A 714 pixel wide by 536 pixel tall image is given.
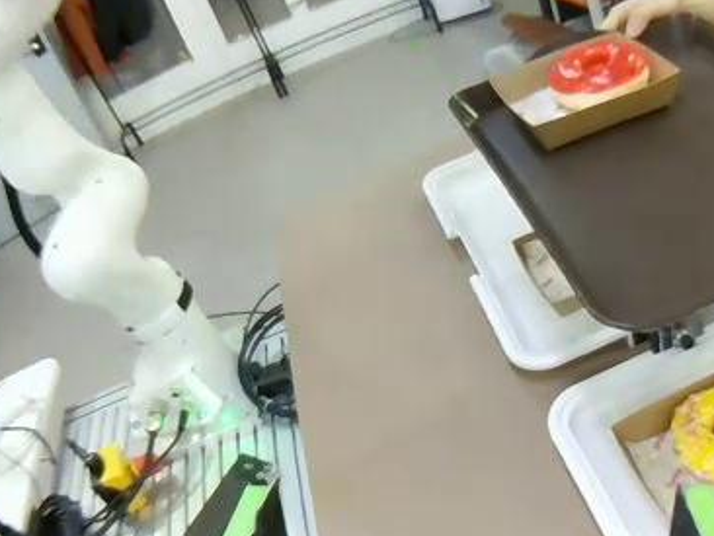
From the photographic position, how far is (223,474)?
97.9cm

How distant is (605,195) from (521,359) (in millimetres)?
240

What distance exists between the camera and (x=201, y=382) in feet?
3.390

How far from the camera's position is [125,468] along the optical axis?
0.978m

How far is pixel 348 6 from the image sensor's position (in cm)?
394.1

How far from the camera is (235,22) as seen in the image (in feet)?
12.760

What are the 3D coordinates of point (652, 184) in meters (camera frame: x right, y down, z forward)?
(0.223, -0.066, 0.508)

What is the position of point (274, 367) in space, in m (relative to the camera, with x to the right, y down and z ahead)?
(-0.128, 0.150, 1.075)

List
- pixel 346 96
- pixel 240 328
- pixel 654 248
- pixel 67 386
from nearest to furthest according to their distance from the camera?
pixel 654 248, pixel 240 328, pixel 67 386, pixel 346 96

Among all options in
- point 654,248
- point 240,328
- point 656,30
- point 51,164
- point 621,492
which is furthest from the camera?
point 240,328

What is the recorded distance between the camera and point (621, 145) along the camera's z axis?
0.562 meters

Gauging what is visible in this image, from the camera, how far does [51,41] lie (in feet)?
11.685

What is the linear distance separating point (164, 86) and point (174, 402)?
131.50 inches

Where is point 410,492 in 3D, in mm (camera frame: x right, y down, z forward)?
(49, 217, 667)

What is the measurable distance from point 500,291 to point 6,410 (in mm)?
937

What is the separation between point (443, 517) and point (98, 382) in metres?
2.049

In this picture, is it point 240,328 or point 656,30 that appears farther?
point 240,328

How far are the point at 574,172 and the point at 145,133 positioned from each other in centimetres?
391.3

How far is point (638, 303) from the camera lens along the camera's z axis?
424mm

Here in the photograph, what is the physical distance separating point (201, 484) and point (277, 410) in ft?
0.513

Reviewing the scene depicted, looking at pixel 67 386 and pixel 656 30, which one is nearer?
pixel 656 30

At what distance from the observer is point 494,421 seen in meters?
0.691

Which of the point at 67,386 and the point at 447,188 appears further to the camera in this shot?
the point at 67,386
